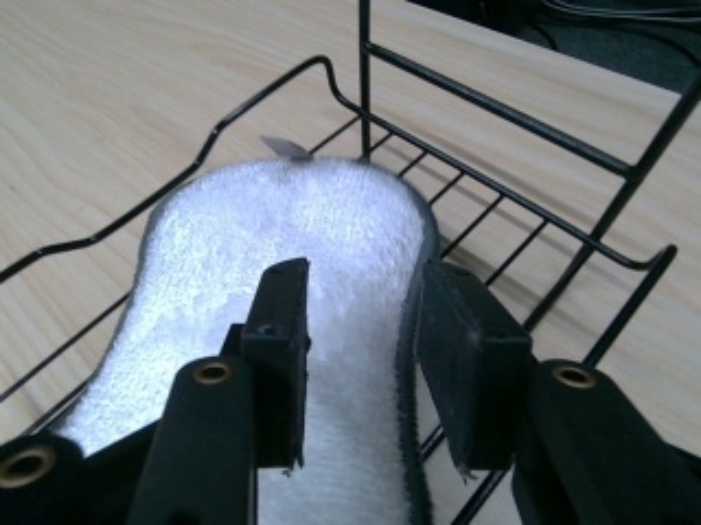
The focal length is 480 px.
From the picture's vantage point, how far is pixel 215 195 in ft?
0.499

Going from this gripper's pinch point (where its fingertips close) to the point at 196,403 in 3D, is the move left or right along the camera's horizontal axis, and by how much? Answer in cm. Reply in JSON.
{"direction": "left", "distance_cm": 2.1}

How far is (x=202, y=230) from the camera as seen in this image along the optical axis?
5.69 inches

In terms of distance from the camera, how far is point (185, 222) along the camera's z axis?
0.481 feet

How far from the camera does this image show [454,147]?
0.242 meters

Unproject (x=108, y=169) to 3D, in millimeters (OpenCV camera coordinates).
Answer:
(-129, -50, 245)

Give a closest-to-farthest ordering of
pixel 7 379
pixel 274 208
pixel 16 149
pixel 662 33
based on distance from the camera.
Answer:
pixel 274 208, pixel 7 379, pixel 16 149, pixel 662 33

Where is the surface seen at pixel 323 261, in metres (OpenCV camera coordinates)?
(-0.008, 0.000, 0.139)

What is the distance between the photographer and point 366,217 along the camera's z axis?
147 millimetres

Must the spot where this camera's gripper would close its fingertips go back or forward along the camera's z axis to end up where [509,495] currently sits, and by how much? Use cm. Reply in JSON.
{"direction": "forward", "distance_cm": 4.0}

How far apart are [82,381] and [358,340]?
124mm

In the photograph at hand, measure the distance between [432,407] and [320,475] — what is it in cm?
7.3

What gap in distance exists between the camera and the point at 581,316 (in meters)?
0.188

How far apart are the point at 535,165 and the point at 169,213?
0.171 metres

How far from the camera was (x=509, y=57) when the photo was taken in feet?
0.918

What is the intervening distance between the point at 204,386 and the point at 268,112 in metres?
0.225

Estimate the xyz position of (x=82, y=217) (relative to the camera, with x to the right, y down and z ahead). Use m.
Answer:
(-0.134, -0.022, 0.228)

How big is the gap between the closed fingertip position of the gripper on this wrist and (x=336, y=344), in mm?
21

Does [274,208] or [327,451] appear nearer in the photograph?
[327,451]

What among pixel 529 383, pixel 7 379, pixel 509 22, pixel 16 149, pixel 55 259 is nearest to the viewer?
pixel 529 383

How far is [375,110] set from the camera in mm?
261

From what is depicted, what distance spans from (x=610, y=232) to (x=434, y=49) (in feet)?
0.495

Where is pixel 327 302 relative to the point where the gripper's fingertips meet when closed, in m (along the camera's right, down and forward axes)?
(-0.007, 0.005, 0.018)

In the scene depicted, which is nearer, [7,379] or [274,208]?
[274,208]

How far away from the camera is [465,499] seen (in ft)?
0.506

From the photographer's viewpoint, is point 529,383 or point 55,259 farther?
point 55,259

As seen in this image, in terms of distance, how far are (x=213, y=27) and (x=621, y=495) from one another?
343mm
